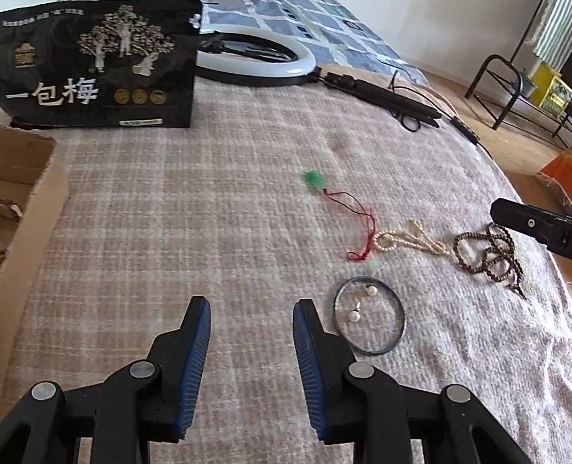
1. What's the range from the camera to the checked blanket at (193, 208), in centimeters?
28.3
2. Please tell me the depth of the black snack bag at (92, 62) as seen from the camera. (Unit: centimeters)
25.9
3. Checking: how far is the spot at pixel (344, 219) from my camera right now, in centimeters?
32.6
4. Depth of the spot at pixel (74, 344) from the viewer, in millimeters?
185
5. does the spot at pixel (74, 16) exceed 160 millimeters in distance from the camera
yes
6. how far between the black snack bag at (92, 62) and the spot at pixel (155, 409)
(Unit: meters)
0.334
